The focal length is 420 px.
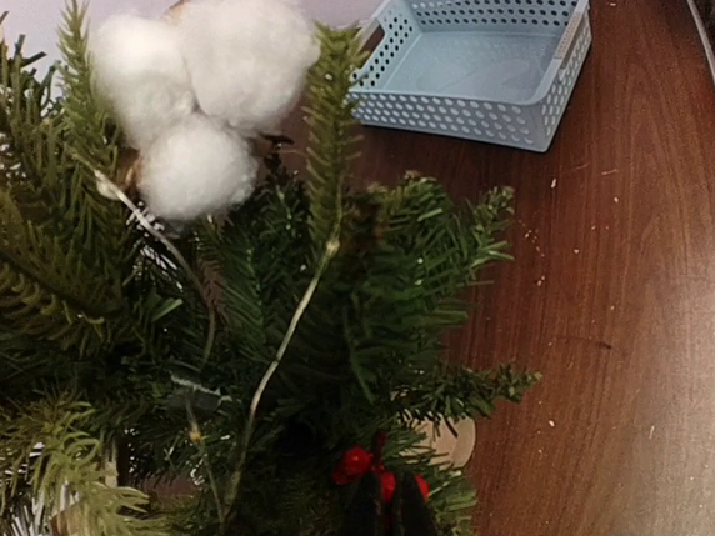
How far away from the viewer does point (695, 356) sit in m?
0.244

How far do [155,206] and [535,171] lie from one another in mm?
371

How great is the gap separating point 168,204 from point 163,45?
4.3cm

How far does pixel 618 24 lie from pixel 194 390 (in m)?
0.579

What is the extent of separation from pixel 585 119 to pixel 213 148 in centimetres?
40.4

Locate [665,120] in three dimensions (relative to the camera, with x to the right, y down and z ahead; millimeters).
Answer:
(306, -151, 324)

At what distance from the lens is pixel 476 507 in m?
0.293

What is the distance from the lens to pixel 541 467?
280 mm

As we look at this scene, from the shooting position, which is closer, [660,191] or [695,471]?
[695,471]

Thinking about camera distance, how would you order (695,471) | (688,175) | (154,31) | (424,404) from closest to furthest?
(154,31) → (424,404) → (695,471) → (688,175)

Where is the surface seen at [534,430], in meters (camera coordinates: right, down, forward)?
(0.139, 0.129, 0.296)

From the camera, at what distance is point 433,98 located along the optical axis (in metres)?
0.399

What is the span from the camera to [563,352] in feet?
1.009

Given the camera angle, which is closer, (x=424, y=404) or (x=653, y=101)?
(x=424, y=404)

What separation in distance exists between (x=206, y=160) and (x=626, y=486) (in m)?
0.333

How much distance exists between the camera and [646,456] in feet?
0.782

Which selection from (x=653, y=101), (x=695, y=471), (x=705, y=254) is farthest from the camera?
(x=653, y=101)

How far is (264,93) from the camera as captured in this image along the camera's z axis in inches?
3.85

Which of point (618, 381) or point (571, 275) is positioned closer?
point (618, 381)

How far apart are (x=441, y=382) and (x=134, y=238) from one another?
11.9cm

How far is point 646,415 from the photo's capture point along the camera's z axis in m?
0.251

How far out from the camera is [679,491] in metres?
0.212

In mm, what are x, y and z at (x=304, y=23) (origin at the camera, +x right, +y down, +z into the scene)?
(-14, -61, 93)
